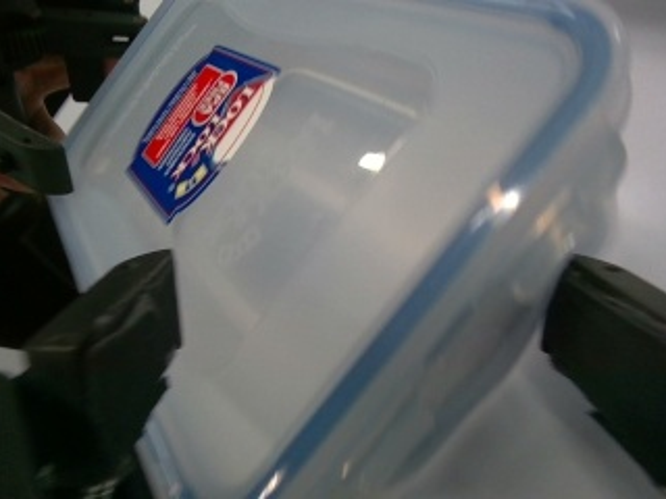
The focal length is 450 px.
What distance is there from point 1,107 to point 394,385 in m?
0.220

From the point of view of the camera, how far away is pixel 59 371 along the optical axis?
6.0cm

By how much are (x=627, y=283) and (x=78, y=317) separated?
90mm

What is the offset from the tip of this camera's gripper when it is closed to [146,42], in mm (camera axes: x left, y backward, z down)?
(100, -112, -111)

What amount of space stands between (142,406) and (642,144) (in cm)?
14.1

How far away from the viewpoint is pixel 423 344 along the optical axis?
0.083 meters

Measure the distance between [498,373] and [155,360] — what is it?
0.281ft

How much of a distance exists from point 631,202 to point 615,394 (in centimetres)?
6.8

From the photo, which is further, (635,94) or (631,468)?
(635,94)

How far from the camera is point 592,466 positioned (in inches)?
4.35

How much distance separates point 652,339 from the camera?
68 millimetres

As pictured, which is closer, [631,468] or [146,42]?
[631,468]

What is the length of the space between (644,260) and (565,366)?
52 mm

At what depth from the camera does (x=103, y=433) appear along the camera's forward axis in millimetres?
64

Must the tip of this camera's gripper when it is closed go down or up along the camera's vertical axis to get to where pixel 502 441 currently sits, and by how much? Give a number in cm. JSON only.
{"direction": "down", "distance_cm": 4.6}

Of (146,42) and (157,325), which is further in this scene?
(146,42)

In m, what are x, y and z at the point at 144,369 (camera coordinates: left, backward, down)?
(0.032, -0.076, 0.020)

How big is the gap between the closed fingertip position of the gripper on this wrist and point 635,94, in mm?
99

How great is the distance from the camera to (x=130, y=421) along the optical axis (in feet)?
0.232

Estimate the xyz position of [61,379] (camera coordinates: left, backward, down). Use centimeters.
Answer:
(3.7, -6.0, 1.8)

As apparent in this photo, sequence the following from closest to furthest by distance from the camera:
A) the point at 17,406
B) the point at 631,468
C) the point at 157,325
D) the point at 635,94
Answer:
1. the point at 17,406
2. the point at 157,325
3. the point at 631,468
4. the point at 635,94

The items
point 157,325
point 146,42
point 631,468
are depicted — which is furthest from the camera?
point 146,42

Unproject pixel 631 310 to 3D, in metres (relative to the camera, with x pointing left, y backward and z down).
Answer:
(-0.048, -0.073, 0.010)

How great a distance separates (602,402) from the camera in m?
0.079

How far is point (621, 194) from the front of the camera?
124 millimetres

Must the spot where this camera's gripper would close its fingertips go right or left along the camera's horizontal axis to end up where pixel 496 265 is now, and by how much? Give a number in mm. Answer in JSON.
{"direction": "right", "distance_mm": 24}

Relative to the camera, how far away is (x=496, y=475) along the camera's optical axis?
121 mm
